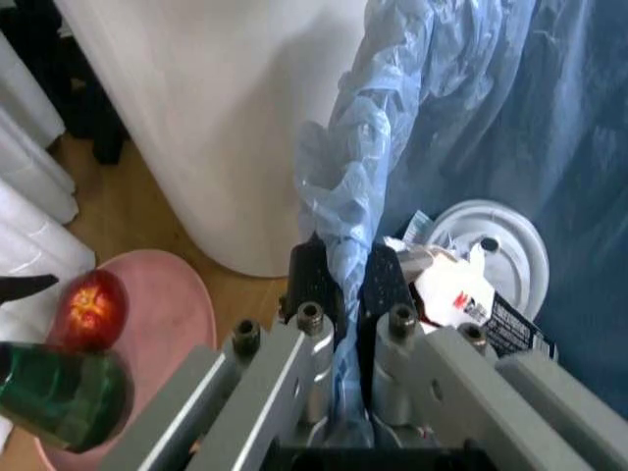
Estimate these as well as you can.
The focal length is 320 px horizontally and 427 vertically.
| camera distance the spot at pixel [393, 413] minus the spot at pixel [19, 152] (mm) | -272 |
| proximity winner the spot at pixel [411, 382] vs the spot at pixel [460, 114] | spot at pixel [411, 382] |
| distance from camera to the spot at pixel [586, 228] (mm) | 204 |
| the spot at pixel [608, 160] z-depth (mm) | 185 |
